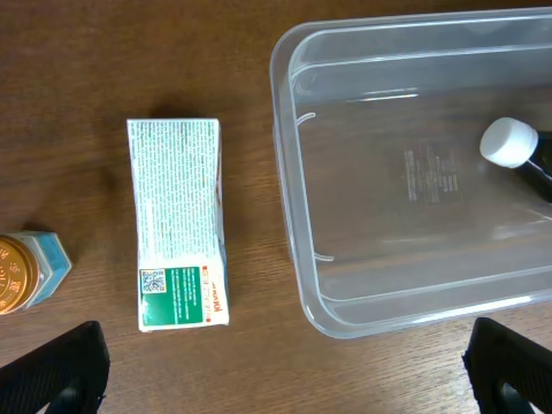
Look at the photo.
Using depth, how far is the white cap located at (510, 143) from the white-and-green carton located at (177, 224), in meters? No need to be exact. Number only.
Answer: 0.22
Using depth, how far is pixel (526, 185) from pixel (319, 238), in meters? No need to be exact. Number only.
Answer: 0.17
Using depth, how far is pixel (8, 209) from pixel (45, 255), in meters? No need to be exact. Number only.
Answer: 0.05
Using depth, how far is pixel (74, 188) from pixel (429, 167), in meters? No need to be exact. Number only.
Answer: 0.24
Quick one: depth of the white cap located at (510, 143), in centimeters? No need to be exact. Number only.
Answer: 24
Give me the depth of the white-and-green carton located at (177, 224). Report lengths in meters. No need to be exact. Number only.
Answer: 0.21
